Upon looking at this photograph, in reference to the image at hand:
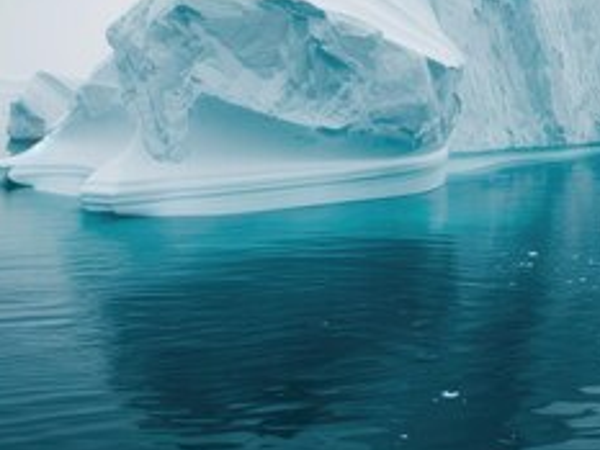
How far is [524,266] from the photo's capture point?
76.5 feet

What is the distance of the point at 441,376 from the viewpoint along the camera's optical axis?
14434 mm

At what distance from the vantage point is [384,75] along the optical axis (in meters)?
31.3

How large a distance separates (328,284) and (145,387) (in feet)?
24.6

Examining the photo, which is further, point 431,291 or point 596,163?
point 596,163

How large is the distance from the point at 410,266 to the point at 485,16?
2772 centimetres

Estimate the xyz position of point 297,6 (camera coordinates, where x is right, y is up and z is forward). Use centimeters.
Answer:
(-7, 683, 3055)

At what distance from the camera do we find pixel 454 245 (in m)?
26.4

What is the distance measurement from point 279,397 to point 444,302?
6723 millimetres

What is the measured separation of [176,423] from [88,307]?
277 inches

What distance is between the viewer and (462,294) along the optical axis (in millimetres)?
20185

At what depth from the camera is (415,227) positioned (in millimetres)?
29476

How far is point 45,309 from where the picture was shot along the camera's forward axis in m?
19.0

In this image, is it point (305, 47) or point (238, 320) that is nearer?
point (238, 320)

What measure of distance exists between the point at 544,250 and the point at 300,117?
376 inches

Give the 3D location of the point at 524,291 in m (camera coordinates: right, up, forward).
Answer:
(4.65, -1.37, 20.47)

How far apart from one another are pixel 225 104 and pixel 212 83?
0.77 metres

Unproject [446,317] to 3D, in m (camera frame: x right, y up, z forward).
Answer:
(2.69, -1.66, 18.16)

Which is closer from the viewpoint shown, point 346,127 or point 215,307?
point 215,307

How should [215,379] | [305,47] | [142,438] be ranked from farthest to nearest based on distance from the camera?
[305,47] > [215,379] > [142,438]

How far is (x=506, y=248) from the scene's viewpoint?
85.1 feet

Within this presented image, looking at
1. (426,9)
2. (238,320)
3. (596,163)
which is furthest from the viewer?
(596,163)

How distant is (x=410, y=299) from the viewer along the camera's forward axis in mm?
19581
